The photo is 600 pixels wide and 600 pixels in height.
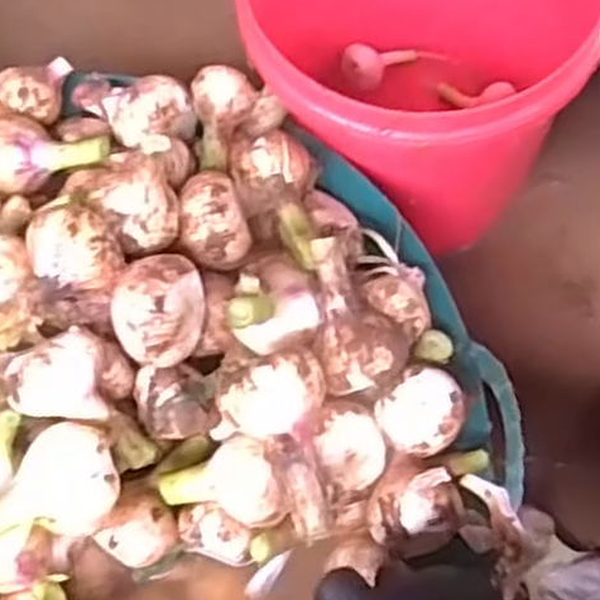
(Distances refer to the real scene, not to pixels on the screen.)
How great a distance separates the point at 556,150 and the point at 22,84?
1.401 feet

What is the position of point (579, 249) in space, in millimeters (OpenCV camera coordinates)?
(235, -42, 732)

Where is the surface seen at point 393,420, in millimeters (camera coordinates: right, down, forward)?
(54, 69, 502)

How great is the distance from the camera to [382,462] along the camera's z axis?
514 millimetres

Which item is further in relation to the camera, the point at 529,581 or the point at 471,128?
the point at 529,581

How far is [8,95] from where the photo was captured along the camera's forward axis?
593 mm

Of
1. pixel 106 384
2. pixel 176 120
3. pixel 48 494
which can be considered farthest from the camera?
pixel 176 120

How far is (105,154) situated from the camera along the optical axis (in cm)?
56.4

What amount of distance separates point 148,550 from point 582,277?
0.426 meters

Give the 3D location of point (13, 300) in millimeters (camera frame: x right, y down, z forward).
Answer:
(-152, 0, 475)

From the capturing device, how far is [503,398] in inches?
19.42

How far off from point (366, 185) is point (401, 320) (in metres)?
0.110

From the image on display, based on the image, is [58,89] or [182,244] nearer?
[182,244]

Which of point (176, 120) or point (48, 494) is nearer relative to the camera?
point (48, 494)

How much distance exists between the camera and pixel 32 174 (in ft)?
1.876

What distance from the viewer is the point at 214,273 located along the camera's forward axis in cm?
54.7

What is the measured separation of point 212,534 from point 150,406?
85 mm

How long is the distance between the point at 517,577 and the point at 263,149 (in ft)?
1.189

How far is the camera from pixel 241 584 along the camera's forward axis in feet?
1.749

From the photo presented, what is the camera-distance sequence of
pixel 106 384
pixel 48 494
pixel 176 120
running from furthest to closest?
pixel 176 120 > pixel 106 384 > pixel 48 494

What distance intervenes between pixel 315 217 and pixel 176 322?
0.409ft

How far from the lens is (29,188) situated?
0.574 meters

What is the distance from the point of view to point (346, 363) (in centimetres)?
49.2
